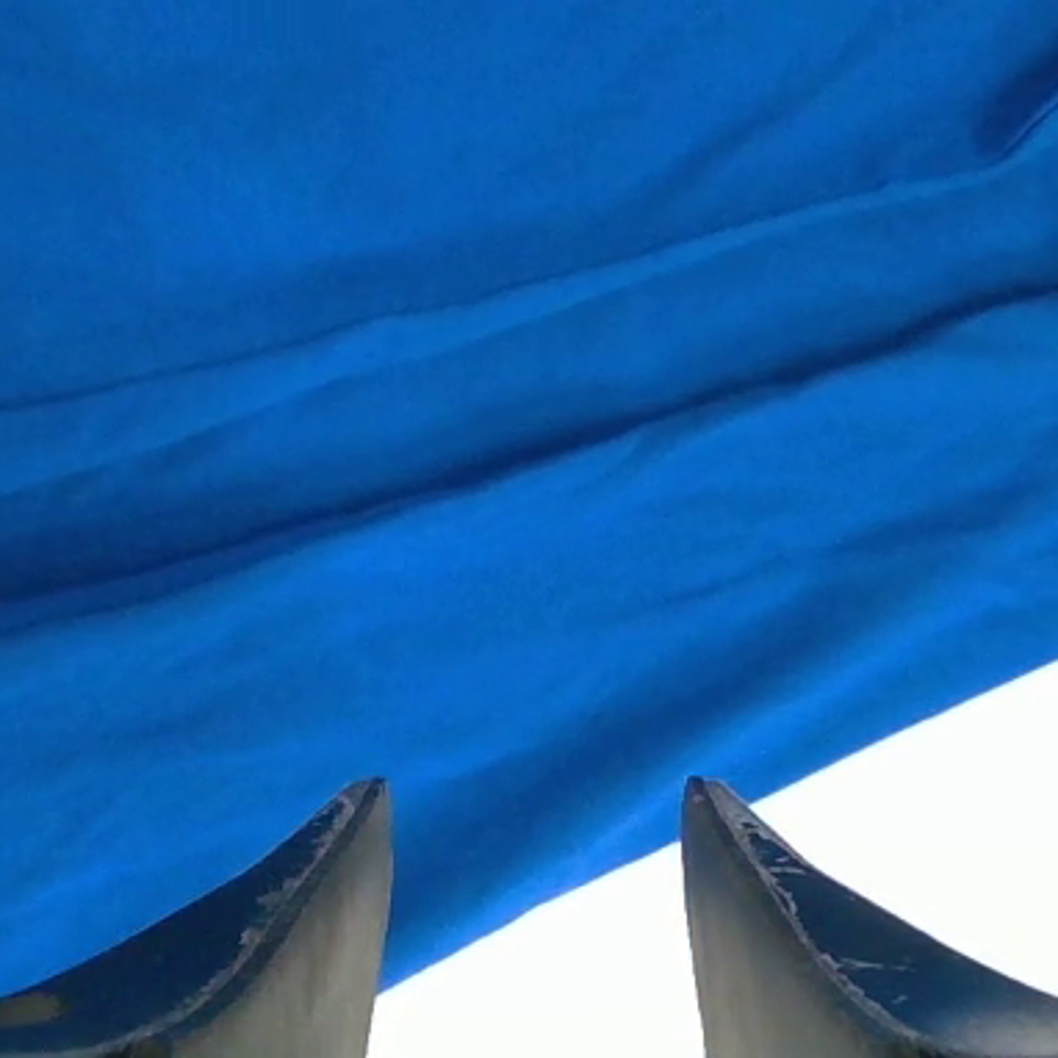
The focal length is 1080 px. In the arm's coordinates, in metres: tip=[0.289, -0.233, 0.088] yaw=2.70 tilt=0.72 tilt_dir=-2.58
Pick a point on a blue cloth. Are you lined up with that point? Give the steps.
Blue cloth: at (200, 414)
Going straight down, the gripper lands at: (381, 656)
Gap right in the image ≈ -0.030 m
Gap up in the image ≈ 0.048 m
Image right, in the arm's axes = (cos(yaw), sin(yaw)) = (cos(2.70), sin(2.70)) = (-0.904, 0.427)
Image up, in the arm's axes = (-sin(yaw), cos(yaw)) = (-0.427, -0.904)
Move = gap right × image right + gap up × image up = -0.030 × (-0.904, 0.427) + 0.048 × (-0.427, -0.904) = (0.007, -0.056) m
Target = tip + move = (0.289, -0.233) + (0.007, -0.056) = (0.296, -0.289) m
Distance to move = √(0.007² + (-0.056)²) = 0.056 m
Lined up (within 0.02 m)? 0.056 ≥ 0.02, so no
